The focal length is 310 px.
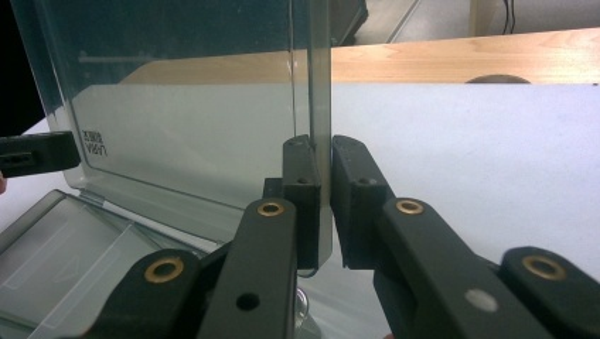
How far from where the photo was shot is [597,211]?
126mm

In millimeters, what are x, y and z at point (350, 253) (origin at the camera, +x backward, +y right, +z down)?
(-81, 13, 22)

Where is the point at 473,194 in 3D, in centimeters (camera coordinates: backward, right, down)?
(-15.0, 8.5, 1.2)

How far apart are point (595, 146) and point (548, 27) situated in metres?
1.622

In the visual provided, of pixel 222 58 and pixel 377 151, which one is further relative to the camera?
pixel 377 151

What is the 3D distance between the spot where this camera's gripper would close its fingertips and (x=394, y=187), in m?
0.071

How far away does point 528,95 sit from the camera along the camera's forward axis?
182mm

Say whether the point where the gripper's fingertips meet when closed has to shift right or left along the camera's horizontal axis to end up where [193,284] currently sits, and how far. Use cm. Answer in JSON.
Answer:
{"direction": "left", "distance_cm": 2.8}

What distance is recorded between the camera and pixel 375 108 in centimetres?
22.0

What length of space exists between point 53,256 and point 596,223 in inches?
10.17

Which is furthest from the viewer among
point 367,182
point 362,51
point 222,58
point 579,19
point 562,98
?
point 579,19

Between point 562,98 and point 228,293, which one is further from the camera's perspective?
point 562,98

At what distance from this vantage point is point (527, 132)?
164 mm

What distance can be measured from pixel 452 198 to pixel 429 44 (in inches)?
7.96

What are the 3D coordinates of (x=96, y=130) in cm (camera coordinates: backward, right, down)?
(-19.9, -13.2, -2.5)

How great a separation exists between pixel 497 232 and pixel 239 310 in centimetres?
13.0

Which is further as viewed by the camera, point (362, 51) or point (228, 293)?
point (362, 51)

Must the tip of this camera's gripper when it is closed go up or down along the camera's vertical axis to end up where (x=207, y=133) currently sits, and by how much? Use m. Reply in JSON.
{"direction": "up", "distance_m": 0.024}

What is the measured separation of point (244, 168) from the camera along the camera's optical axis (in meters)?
0.144

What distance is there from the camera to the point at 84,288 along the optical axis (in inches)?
5.35

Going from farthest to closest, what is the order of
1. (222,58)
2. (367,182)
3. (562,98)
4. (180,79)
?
(562,98) > (180,79) > (222,58) > (367,182)

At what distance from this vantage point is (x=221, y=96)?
0.140 m

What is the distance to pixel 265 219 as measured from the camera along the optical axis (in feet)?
0.220

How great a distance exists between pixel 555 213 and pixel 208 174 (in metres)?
0.160

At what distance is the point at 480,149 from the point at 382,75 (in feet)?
0.467

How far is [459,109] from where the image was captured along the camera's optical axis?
0.631ft

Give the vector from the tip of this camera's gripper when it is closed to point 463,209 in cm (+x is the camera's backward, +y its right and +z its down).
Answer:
(-3.4, 6.9, 1.3)
